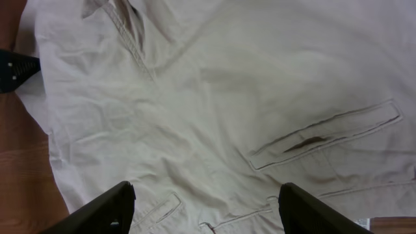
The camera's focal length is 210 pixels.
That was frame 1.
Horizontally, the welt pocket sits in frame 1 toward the right.
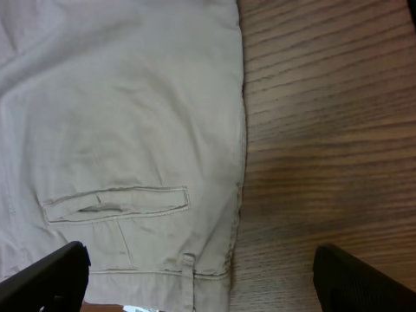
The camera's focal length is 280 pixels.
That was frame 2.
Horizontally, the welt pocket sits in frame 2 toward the left.
